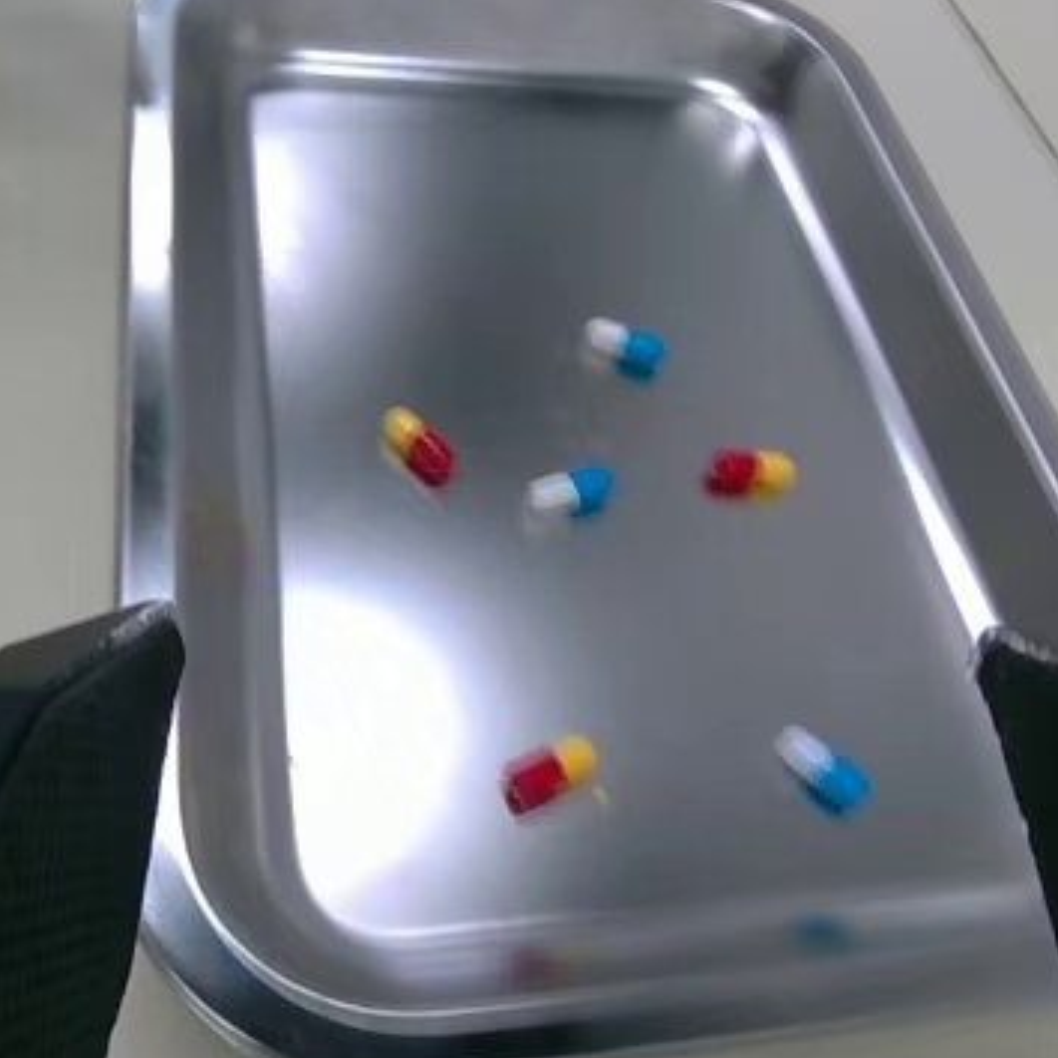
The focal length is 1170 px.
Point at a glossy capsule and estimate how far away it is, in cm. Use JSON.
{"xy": [413, 443], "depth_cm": 26.0}
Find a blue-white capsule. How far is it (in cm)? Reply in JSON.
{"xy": [572, 491], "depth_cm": 26.1}
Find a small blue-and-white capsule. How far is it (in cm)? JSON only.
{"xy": [838, 781], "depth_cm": 23.2}
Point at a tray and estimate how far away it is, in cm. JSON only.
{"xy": [413, 162], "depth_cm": 31.6}
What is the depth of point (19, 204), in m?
0.28
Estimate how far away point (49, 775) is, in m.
0.07
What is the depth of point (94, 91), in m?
0.31
